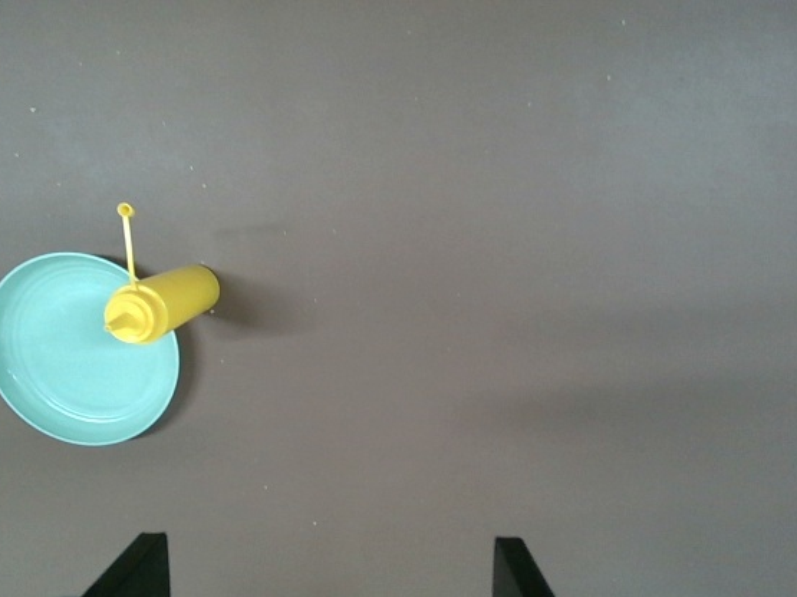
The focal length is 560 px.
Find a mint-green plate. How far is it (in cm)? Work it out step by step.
Position in the image: (89, 388)
Opposite edges: (13, 269), (141, 432)
Apparent size = sqrt((141 - 13)**2 + (432 - 269)**2) = 207 px
Actual size ~ 19.7 cm
Depth = focal length * actual size / apparent size = 560 * 19.7 / 207 = 53.3 cm
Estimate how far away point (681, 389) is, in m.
0.550
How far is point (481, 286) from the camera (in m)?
0.537
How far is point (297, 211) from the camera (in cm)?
52.7
